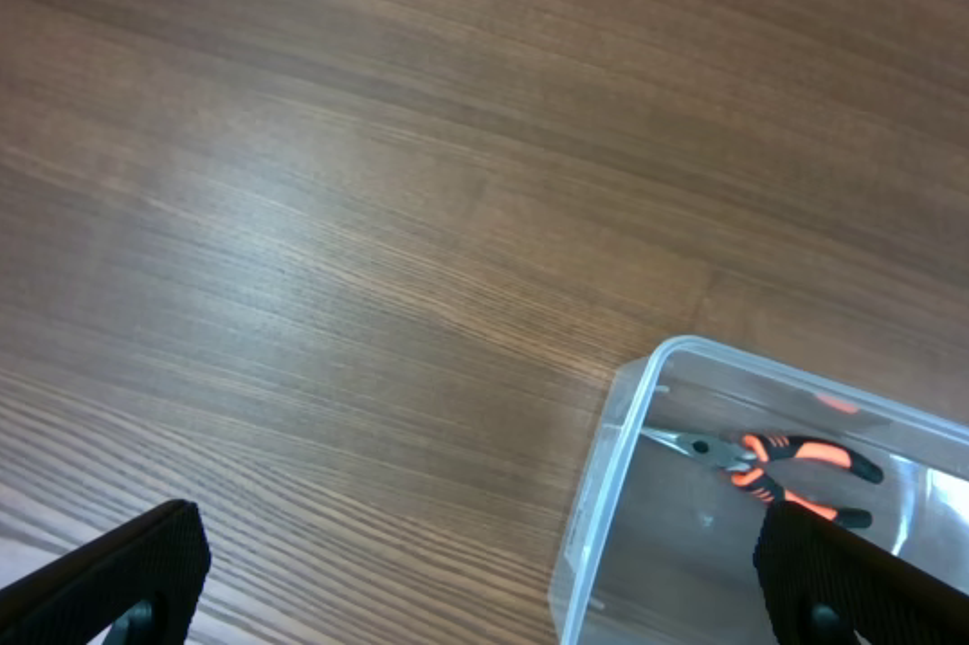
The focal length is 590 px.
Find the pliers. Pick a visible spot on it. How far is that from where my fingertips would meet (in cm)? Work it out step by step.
Where the fingertips would meet: at (482, 529), depth ≈ 9.5 cm
Pliers: at (741, 456), depth ≈ 37.8 cm
Ahead = object depth − fingertip depth = 37.8 − 9.5 = 28.3 cm
Right of the fingertips ≈ 16.5 cm
Down from the fingertips ≈ 5.4 cm
Total distance = √(ahead² + right² + down²) = √(28.3² + 16.5² + 5.4²) = 33.2 cm
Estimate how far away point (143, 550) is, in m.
0.078
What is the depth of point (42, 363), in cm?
35.6
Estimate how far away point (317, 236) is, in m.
0.375
